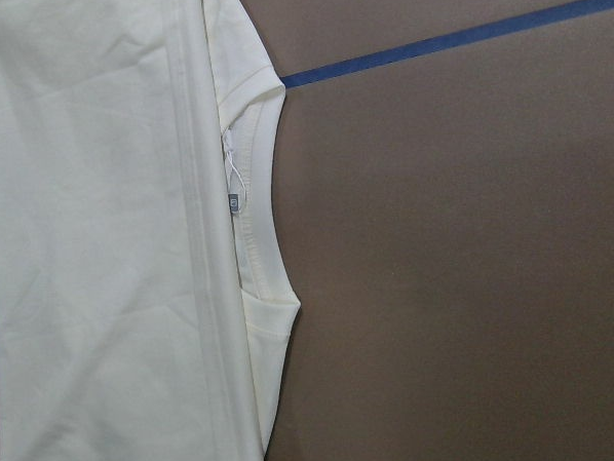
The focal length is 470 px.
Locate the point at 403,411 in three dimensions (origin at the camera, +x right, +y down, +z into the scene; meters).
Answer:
(0.062, 0.117, 0.309)

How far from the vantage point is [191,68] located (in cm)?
39.1

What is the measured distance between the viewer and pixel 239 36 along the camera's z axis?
1.226 ft

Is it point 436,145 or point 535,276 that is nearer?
point 535,276

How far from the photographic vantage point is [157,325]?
1.254 ft

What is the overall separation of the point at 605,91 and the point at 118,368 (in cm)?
39.9

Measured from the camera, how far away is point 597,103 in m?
0.280

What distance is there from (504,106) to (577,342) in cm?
14.8

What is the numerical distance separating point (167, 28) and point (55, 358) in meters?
0.307

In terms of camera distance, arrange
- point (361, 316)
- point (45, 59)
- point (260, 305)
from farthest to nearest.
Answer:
1. point (45, 59)
2. point (260, 305)
3. point (361, 316)

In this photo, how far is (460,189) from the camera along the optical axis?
0.306m

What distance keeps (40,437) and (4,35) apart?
0.405 meters

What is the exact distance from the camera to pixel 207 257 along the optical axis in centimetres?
36.8

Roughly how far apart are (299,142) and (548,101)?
16.6 cm

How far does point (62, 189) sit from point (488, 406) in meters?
0.395

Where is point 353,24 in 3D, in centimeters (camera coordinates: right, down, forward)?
(3.4, -14.9, 34.3)

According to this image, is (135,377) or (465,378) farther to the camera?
(135,377)

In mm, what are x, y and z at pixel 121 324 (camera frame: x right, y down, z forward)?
(-154, 79, 393)

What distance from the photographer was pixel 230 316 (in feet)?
1.177

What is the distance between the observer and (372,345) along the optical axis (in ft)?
1.048

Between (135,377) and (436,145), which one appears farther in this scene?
(135,377)

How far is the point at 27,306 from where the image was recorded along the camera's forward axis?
0.450m

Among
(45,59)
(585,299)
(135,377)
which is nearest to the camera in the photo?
(585,299)
